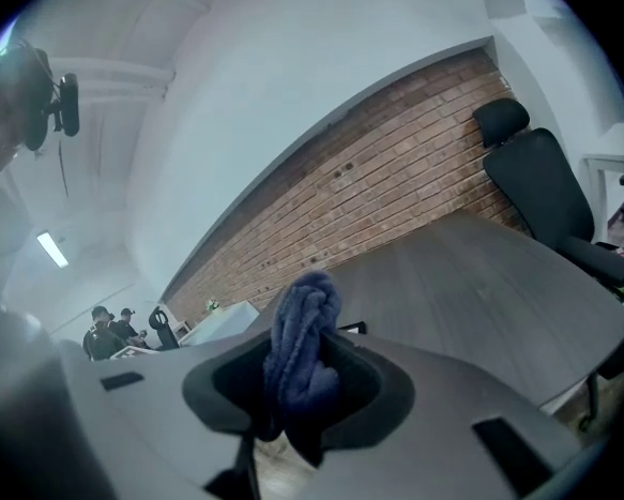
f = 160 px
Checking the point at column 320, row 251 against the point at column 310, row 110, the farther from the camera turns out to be the point at column 320, row 251.
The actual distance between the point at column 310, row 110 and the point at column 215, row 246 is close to 129.3 centimetres.
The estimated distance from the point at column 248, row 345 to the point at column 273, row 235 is 101.9 centimetres.
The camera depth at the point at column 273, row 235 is 105.6 centimetres.
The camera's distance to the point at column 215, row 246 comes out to 132.4 centimetres.
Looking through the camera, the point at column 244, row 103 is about 64.1 centimetres away.
